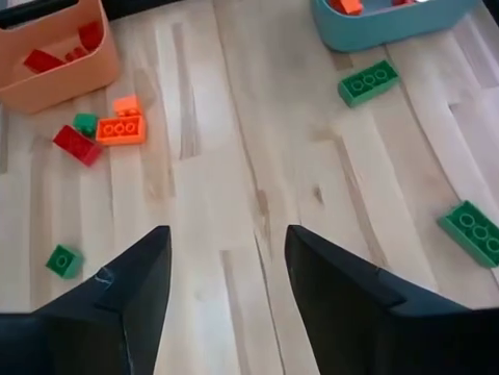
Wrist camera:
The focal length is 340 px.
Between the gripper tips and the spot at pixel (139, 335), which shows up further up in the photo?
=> the gripper tips
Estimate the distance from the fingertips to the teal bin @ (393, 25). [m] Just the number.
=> 0.428
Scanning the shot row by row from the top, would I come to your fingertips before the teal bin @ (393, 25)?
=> no
